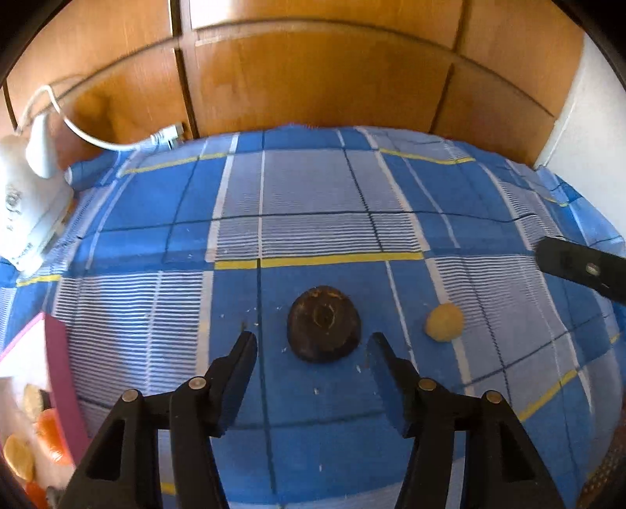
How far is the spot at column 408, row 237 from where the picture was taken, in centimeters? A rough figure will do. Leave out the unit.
19
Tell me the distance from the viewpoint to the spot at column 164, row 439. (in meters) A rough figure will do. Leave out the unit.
0.10
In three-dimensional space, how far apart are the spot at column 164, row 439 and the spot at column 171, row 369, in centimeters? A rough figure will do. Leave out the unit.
5
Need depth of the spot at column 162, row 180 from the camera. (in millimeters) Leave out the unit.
216
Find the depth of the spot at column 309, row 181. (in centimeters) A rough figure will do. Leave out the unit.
22
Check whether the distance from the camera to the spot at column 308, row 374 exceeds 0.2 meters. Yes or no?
No.
